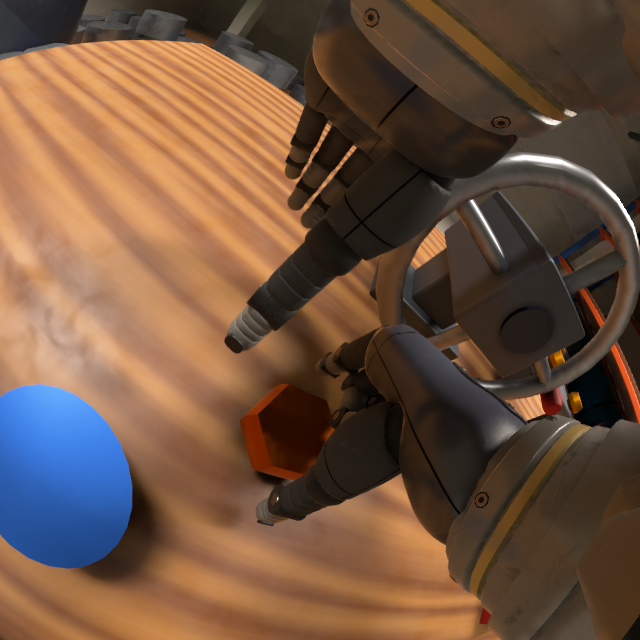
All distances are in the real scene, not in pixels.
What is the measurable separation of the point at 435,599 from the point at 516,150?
6.762 meters

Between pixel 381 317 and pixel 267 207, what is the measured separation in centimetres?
17.9

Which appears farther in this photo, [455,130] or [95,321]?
[95,321]

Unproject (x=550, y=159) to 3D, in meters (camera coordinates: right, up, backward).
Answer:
(0.162, 0.113, -0.133)

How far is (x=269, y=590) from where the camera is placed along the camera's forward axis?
5.02 inches

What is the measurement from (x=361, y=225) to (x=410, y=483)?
82 millimetres

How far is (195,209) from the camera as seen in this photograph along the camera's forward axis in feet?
0.799

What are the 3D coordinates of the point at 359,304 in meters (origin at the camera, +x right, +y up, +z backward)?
(0.046, 0.018, -0.329)

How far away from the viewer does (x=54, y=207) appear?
14.9 cm

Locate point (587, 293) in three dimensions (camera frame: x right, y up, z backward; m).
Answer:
(4.186, 0.415, -3.104)

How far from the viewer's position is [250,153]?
34.9 cm

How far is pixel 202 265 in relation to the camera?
0.222 m

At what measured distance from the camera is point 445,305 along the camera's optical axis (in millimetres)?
339

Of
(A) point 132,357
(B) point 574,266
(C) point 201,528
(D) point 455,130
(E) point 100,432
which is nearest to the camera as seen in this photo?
(D) point 455,130

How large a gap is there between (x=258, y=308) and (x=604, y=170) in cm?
713.1

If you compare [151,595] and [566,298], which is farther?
[566,298]

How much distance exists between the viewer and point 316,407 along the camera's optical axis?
0.623 feet

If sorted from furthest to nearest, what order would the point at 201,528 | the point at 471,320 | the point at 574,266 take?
the point at 574,266 > the point at 471,320 > the point at 201,528

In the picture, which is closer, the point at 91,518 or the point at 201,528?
the point at 91,518

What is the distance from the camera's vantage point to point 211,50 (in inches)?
20.79

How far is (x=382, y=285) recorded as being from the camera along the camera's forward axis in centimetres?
25.0

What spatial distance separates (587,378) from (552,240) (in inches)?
137.55

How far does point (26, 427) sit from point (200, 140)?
0.361 m
